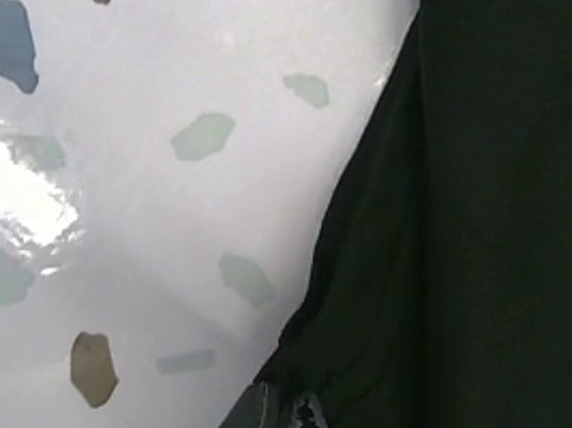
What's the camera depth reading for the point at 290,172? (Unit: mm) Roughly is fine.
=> 147
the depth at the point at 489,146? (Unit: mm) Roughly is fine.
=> 146
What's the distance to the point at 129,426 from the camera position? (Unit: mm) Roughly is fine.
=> 152
